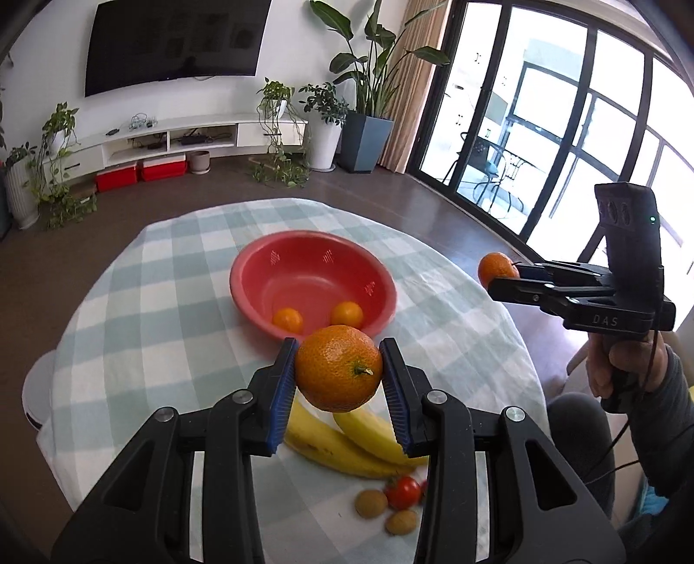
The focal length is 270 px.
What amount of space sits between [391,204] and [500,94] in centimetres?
162.5

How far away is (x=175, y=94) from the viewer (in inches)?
55.72

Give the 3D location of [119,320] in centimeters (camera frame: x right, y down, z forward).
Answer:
(-28.3, 5.3, 25.7)

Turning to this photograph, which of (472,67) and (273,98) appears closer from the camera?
(273,98)

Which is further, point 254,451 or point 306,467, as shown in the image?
point 306,467

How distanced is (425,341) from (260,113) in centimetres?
202.5

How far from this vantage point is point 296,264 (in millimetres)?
391

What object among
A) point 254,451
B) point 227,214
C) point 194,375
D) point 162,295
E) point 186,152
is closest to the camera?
point 254,451

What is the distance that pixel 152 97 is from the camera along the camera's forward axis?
1.314m

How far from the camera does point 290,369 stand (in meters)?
0.099

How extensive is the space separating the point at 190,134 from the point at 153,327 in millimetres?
2075

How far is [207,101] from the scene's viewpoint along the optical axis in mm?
1618

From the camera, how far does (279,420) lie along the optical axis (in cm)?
7.7

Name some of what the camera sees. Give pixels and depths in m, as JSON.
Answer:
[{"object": "checked tablecloth", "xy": [152, 313], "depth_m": 0.284}, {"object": "orange tangerine", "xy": [337, 367], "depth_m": 0.098}, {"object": "red bowl", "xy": [303, 260], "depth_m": 0.394}, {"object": "cherry tomato", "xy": [403, 491], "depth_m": 0.173}]

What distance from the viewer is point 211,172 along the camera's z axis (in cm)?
184.0

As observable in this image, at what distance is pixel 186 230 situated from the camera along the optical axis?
43.2cm

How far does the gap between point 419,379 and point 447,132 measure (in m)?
3.064

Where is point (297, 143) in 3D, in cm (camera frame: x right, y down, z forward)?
(-33.5, -109.8, 195.5)
